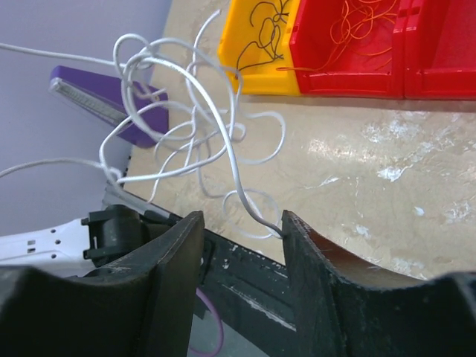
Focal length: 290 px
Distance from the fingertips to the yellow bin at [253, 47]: 365mm.
